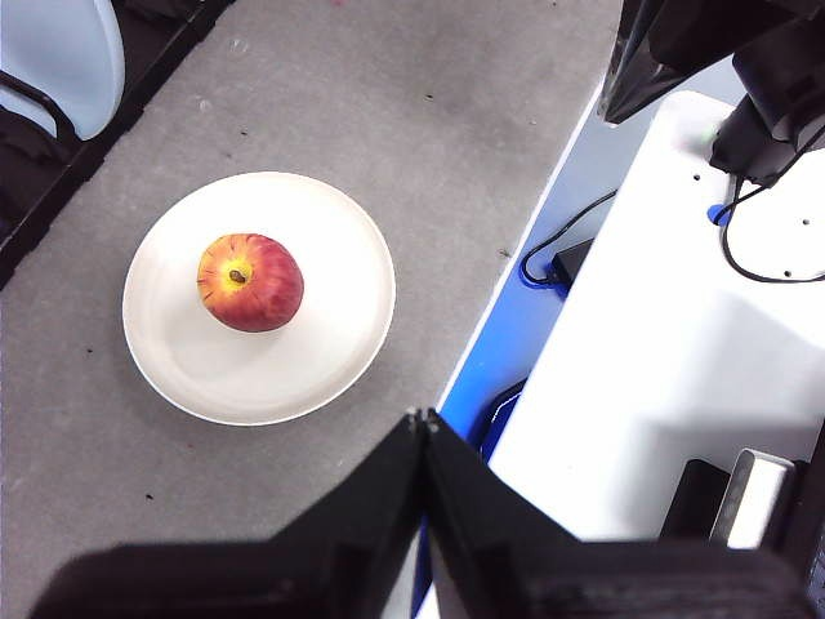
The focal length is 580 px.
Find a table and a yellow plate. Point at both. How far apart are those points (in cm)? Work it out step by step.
Table: pixel (426, 117), depth ≈ 51.5 cm
Yellow plate: pixel (328, 323), depth ≈ 45.1 cm
Offset in the image plane ≈ 19.4 cm
Depth offset = 51.5 − 45.1 = 6.4 cm
Distance = √(offset in the image plane² + depth offset²) = √(19.4² + 6.4²) = 20.4 cm
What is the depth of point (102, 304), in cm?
46.2
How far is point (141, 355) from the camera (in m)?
0.432
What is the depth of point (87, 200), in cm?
48.9
